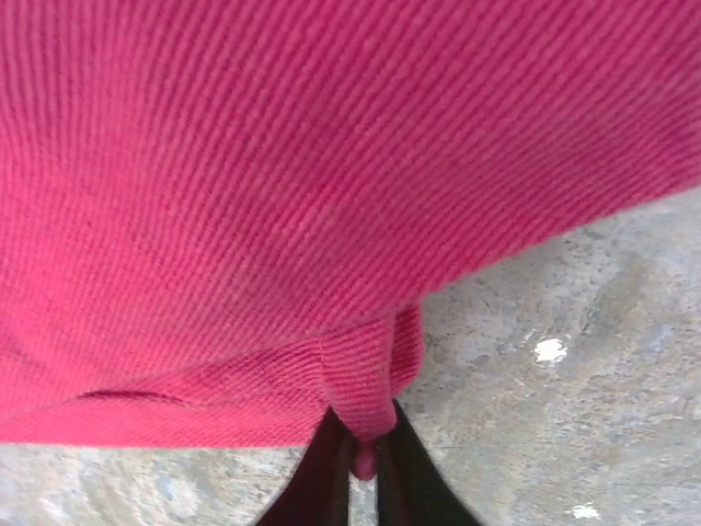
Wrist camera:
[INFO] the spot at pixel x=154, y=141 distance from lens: 0.058 meters.
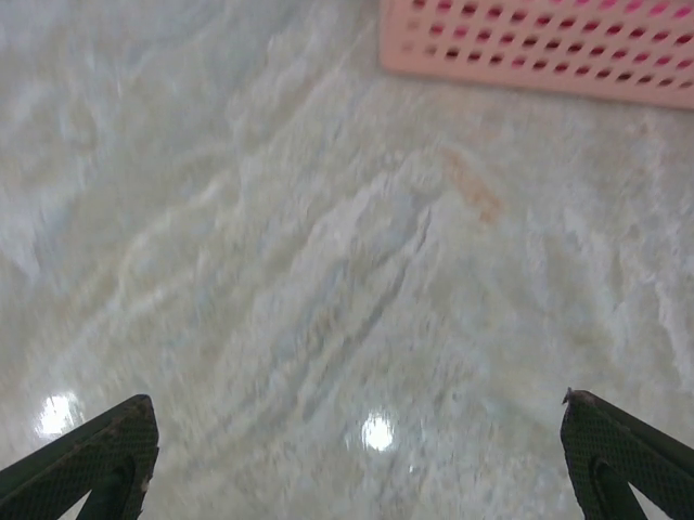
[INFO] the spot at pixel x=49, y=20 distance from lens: 0.282 meters.
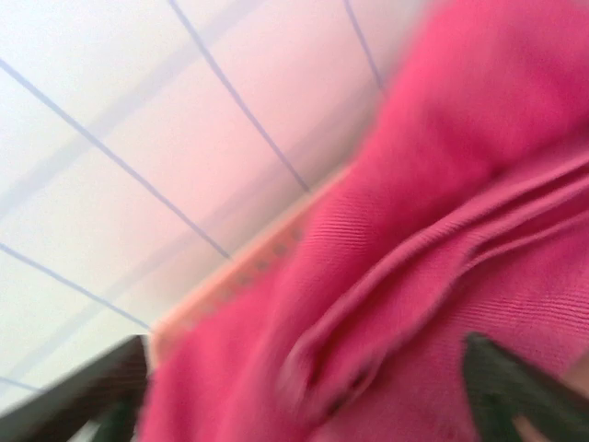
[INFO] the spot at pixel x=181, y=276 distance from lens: 0.235 meters.
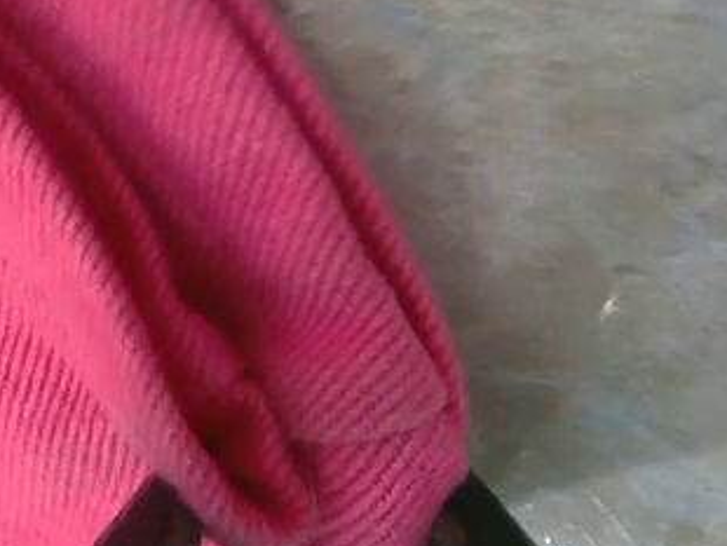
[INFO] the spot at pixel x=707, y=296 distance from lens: 0.078 meters.
